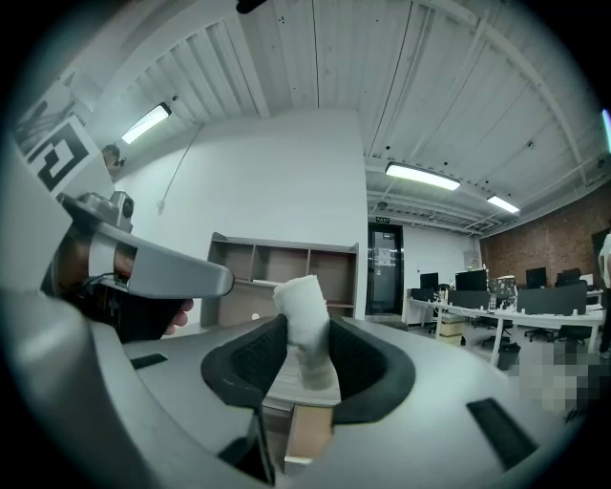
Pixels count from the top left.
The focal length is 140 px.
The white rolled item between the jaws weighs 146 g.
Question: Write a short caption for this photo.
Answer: A gripper's view of a pale roll held between its jaws in an office.

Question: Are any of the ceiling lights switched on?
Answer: Yes, the ceiling lights are on.

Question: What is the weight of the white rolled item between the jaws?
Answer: The white rolled item weighs 146 g.

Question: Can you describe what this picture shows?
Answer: A gripper with dark pads holds a white rolled item in a white-walled office, with shelving straight ahead and desks with monitors off to the right.

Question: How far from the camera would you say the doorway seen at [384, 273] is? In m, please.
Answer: 3.42 meters.

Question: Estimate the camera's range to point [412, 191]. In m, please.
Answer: 2.37 meters.

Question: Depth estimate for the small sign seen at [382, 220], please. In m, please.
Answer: 2.91 meters.

